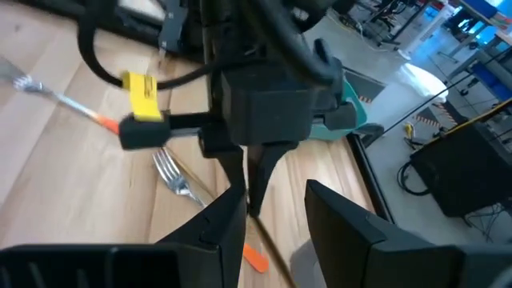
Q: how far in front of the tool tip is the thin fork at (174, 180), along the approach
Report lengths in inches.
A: Approx. 8.1in.
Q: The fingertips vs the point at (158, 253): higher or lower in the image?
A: Higher.
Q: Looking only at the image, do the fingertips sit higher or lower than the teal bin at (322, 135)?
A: Lower.
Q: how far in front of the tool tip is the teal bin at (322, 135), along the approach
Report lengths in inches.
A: Approx. 15.4in.
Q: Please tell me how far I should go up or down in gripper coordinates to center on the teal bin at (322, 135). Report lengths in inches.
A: 4.2in down.
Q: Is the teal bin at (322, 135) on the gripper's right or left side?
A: Right.
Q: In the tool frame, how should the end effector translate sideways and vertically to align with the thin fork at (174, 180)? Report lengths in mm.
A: 115mm left / 106mm down.
